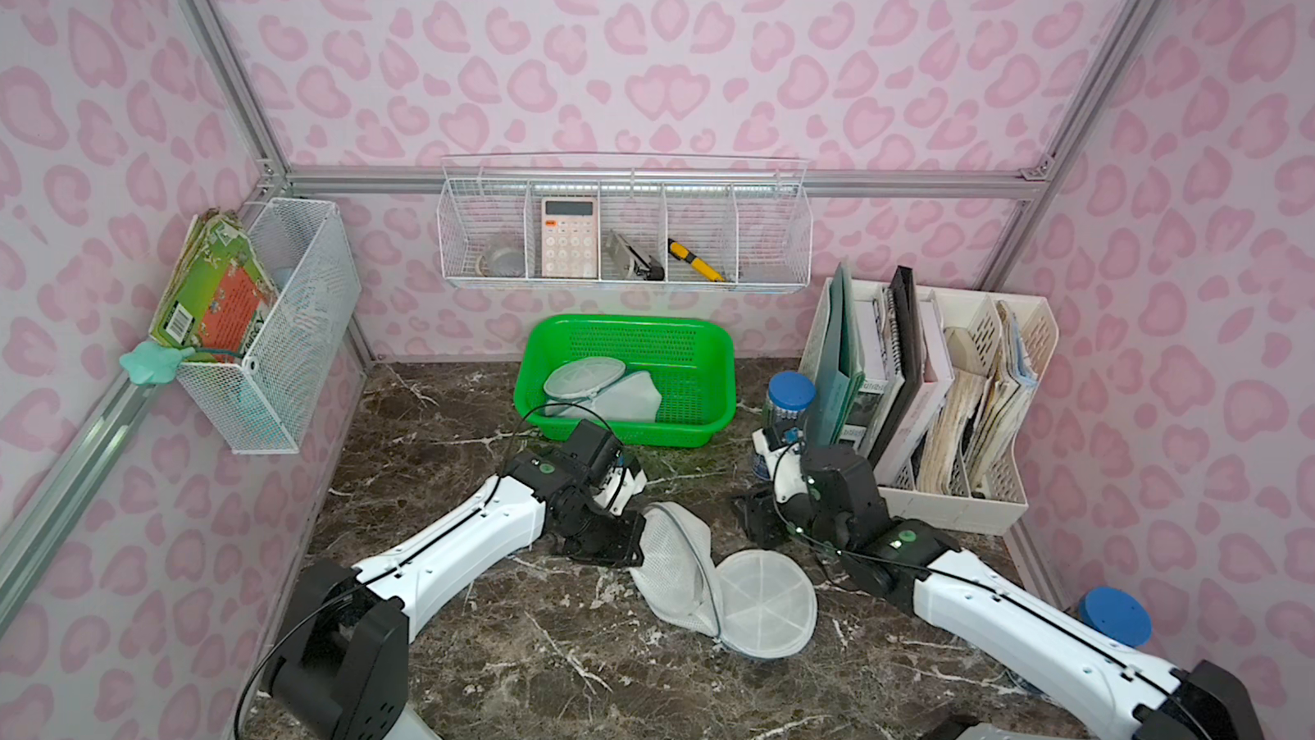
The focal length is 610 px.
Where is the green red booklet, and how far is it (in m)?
(218, 296), 0.748 m
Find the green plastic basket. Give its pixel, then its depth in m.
(657, 378), 1.197 m
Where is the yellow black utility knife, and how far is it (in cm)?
(677, 249), 100.8 cm
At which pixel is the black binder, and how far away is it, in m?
(905, 302), 0.865 m
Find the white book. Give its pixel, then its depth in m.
(934, 340), 0.890 m
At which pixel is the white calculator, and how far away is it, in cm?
(570, 250), 96.4 cm
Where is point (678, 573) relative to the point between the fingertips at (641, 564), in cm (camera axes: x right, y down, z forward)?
5.2, 2.1, 3.2
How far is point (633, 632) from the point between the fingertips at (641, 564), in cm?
12.6
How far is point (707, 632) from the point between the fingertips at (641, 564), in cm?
14.2
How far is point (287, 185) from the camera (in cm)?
94.9
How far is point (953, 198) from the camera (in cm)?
102.1
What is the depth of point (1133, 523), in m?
0.843
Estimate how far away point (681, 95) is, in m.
0.896
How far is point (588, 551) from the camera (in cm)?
73.9
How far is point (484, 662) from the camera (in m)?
0.858
